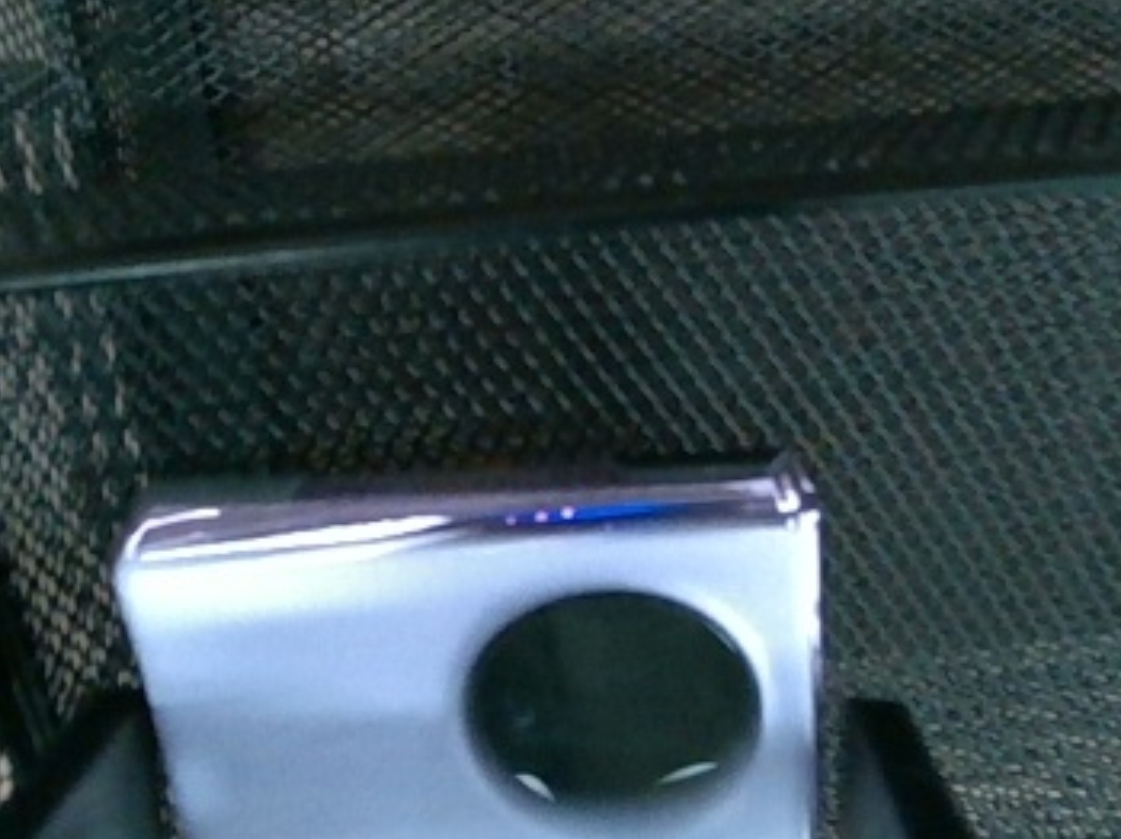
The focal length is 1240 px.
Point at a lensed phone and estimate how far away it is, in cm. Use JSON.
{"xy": [475, 792], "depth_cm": 13.7}
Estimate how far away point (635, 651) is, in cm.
13.3
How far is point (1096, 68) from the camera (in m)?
0.264
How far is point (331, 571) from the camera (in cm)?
13.0
